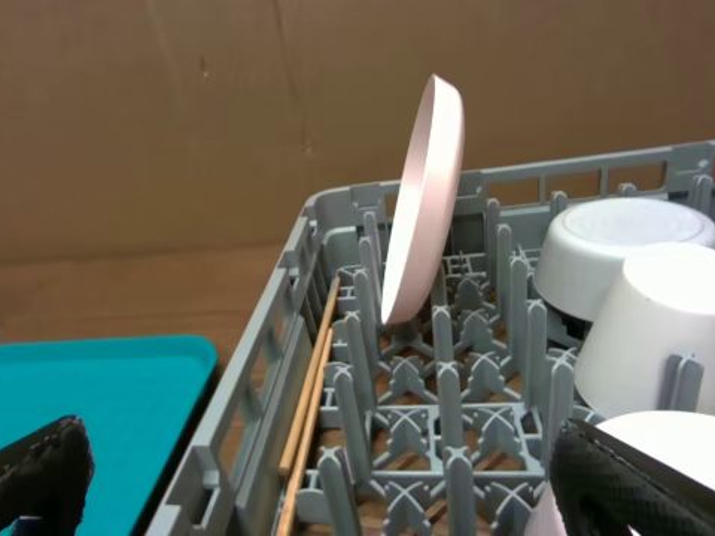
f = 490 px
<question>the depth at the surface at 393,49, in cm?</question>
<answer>51.5</answer>
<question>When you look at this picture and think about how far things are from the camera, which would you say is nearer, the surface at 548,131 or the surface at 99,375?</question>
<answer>surface at 99,375</answer>
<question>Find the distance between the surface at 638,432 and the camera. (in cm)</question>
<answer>19.0</answer>
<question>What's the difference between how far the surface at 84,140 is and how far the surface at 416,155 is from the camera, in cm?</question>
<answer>18.4</answer>
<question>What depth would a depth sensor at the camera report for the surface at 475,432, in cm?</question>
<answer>30.5</answer>
